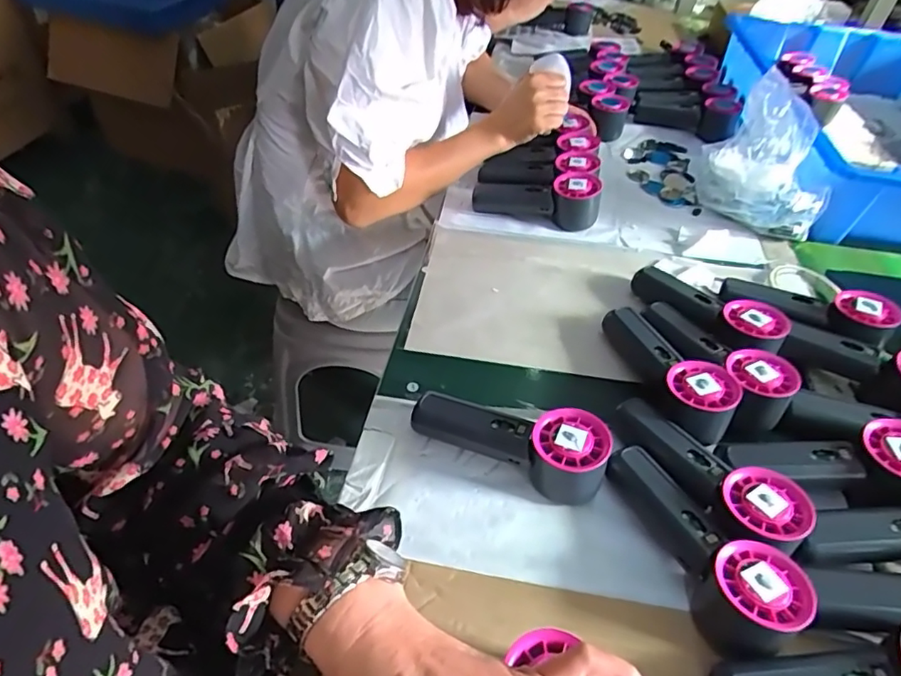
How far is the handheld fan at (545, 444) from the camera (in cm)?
44.8
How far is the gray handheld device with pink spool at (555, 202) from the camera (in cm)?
70.3
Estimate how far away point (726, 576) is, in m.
0.368
